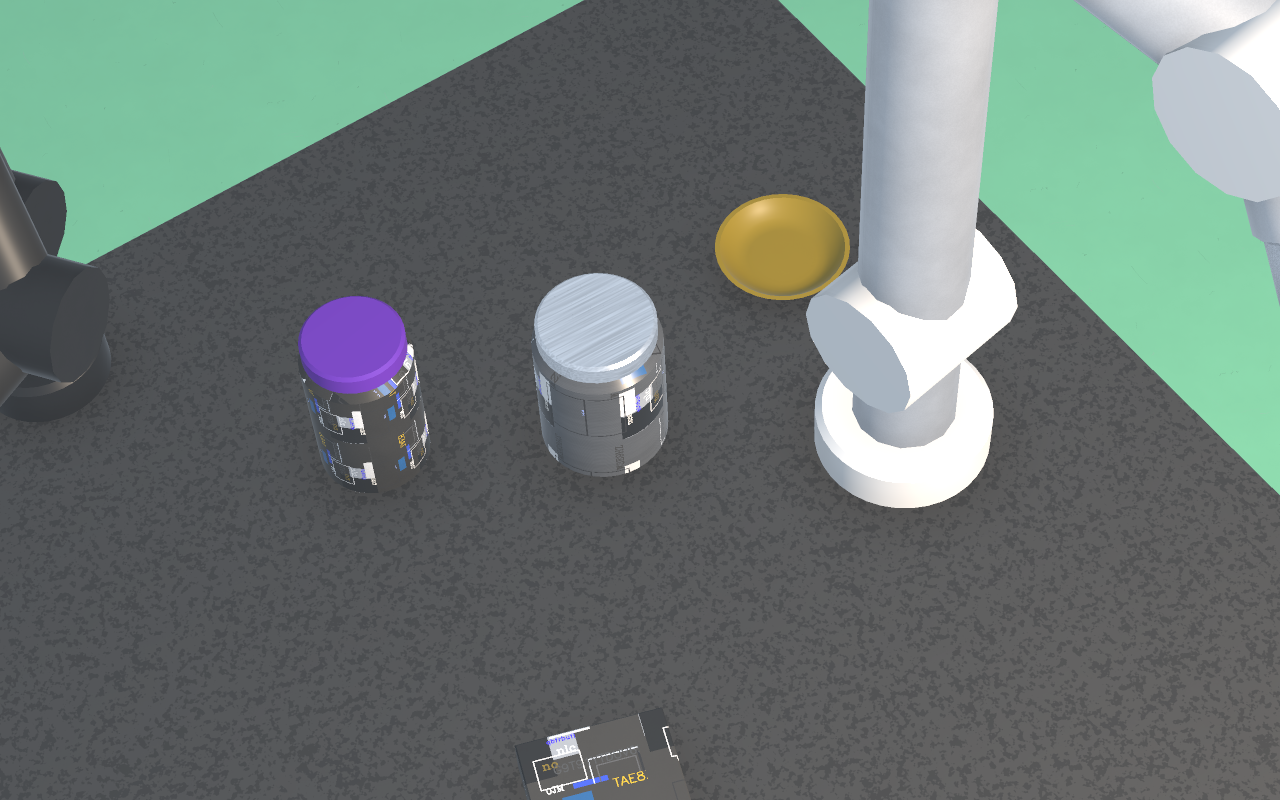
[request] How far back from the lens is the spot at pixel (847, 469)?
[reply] approx. 1.54 m
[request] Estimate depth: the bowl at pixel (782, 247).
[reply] approx. 1.66 m
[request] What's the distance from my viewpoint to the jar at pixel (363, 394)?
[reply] approx. 1.49 m
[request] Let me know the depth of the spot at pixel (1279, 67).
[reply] approx. 1.13 m
